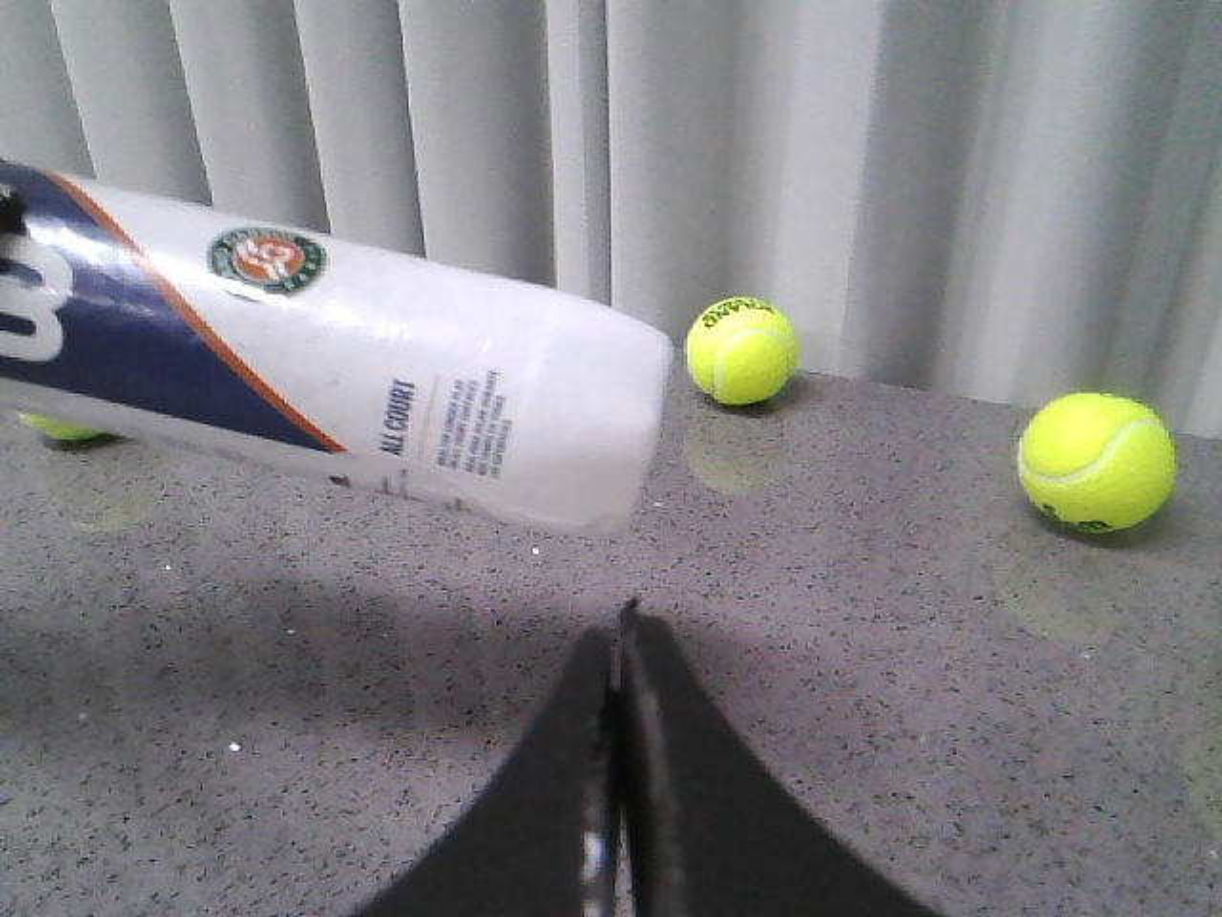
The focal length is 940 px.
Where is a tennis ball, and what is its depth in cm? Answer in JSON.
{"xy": [1096, 453], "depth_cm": 43.8}
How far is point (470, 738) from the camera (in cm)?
35.4
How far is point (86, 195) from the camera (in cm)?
26.3
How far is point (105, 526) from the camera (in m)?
0.483
